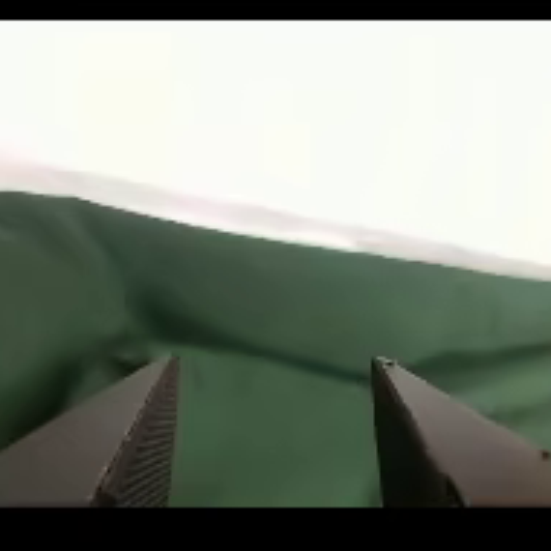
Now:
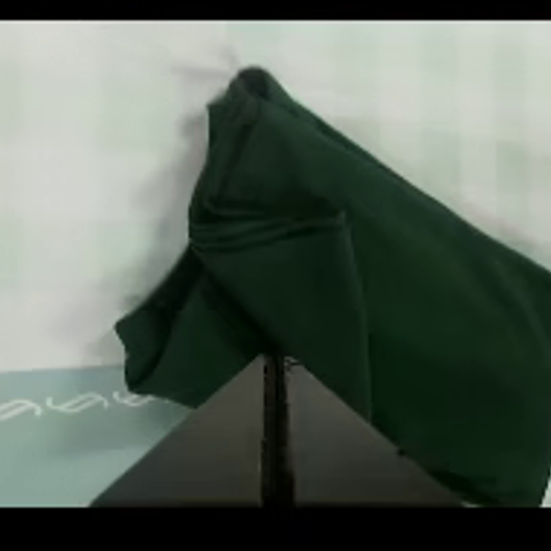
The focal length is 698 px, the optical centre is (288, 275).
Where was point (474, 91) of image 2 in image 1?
[549, 244]
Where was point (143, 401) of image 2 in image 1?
out of view
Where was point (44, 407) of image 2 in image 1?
out of view
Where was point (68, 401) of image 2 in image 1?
out of view
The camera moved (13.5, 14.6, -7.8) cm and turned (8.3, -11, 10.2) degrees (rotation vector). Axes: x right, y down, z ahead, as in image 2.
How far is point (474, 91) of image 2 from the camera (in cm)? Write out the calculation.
Same point in image 1: (549, 244)
Lens distortion: small
With the camera's turn undone = (549, 244) rotated by (-8.3, 11, -10.2) degrees = (713, 284)
Disparity in x = 713 - 474 = 239 px
Pixels from centre = 713 - 288 = 425 px
Depth = (focal length × move right - pixels from centre × move ahead) / disparity = (698 × 13.5 - 425 × (-7.8)) / 239 = (9423 - (-3315)) / 239 = 12738 / 239 = 53.3 cm
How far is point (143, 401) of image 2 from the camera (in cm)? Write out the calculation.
Same point in image 1: out of view, so can't triangulate
Depth by eye ≈ 37.9 cm
